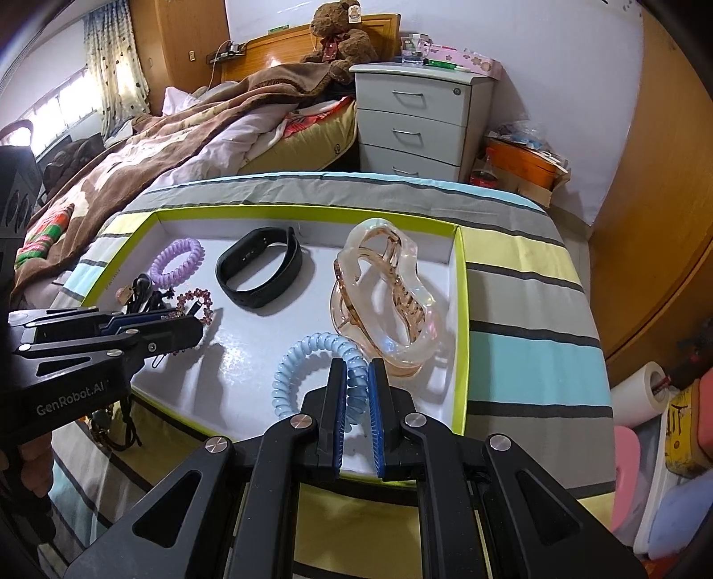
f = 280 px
- far object the point at x=467, y=347 vs the point at x=246, y=362: the point at x=246, y=362
- distance camera to the point at x=475, y=87: 0.577 metres
- the point at x=358, y=440 depth value: 0.119 metres
- straight-line distance the point at x=467, y=347 to the point at x=316, y=230: 0.133 metres
- lens-to-point at x=369, y=132 distance: 0.838 metres
- the point at x=316, y=230 observed depth: 0.195 metres
- estimated depth of the point at x=496, y=112: 0.843 metres
